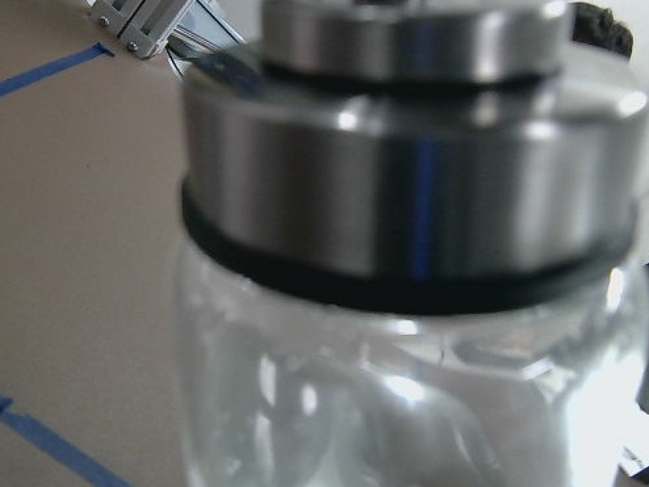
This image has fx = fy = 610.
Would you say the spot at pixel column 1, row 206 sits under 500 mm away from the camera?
yes

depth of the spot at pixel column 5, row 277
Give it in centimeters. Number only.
29.6

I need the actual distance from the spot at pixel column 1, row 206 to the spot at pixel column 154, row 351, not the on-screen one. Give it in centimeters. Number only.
11.3

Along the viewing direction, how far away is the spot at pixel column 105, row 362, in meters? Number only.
0.307

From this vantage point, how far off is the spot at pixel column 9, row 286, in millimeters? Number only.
294

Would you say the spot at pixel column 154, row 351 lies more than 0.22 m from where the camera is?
yes

